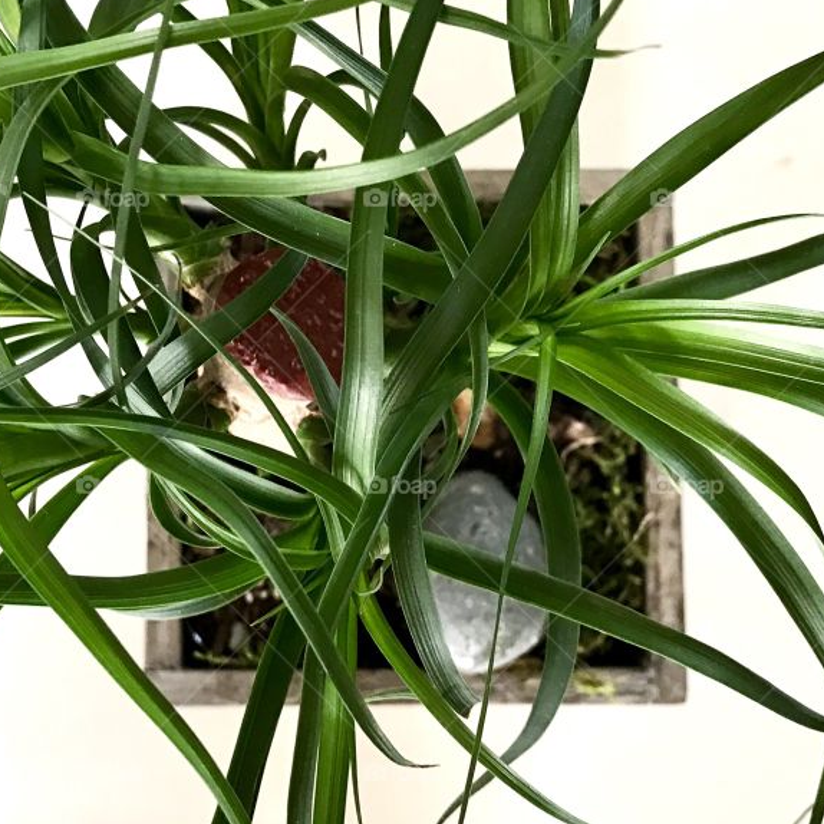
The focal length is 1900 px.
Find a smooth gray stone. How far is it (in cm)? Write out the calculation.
Location: (473, 605)
Endpoints: (475, 471), (495, 668)
Span in pixels = √((495 - 475)² + (668 - 471)²) = 198 px
Actual span ≈ 6.0 cm
Depth = focal length · actual span / span in pixels = 1900 · 6.0 / 198 = 57.6 cm
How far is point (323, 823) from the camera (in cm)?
43.7
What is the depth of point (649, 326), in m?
0.461
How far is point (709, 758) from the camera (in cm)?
59.3
